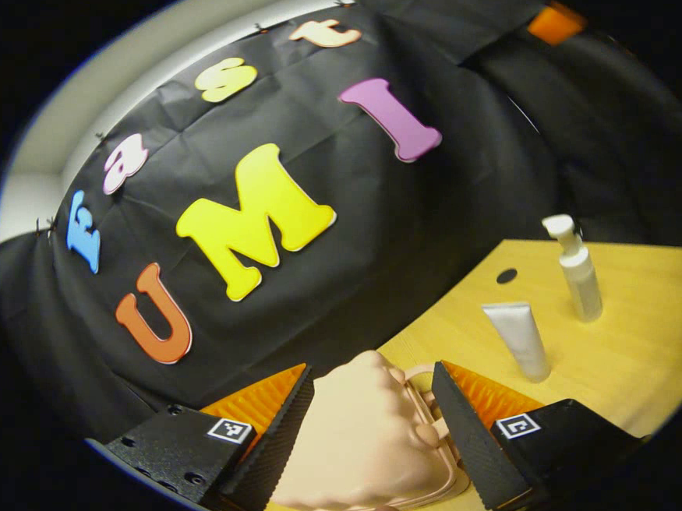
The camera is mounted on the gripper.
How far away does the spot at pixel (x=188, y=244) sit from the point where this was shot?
21.0 inches

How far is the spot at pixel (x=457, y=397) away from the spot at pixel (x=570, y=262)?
9.7 inches

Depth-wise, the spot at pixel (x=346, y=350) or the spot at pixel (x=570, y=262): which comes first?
the spot at pixel (x=570, y=262)

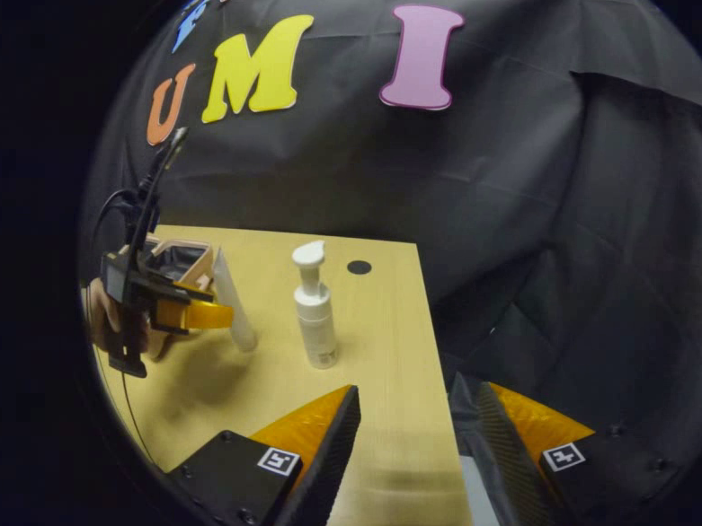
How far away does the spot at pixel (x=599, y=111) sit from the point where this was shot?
18.1 inches

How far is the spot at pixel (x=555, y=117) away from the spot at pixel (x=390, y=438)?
35.1 inches

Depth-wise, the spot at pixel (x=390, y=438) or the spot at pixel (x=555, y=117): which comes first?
the spot at pixel (x=390, y=438)

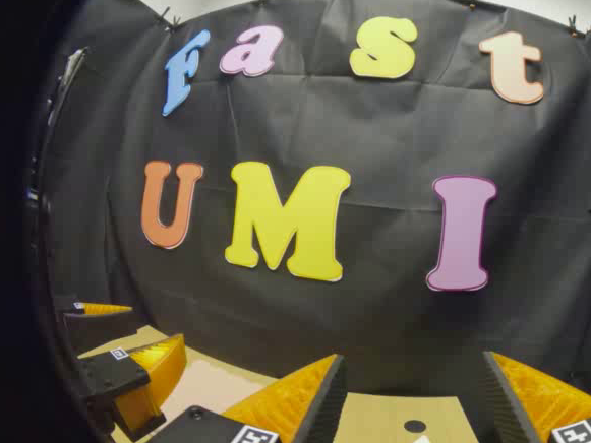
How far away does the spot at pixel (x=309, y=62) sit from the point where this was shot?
34.3 inches

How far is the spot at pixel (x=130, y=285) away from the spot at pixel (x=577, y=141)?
62.2 inches

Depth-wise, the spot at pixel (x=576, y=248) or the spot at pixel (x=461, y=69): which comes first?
the spot at pixel (x=576, y=248)

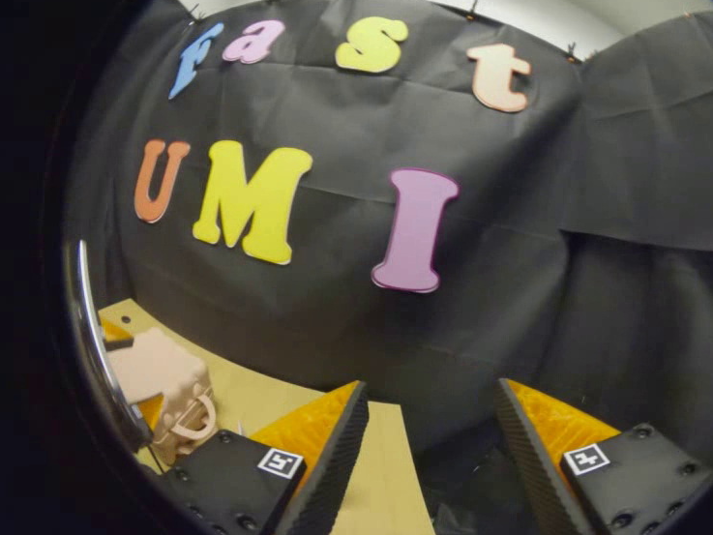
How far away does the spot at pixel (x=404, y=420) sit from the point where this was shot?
31.8 inches

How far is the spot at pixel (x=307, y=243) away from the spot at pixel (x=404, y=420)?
24.2 inches

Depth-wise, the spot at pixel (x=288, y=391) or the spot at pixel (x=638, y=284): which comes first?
the spot at pixel (x=638, y=284)

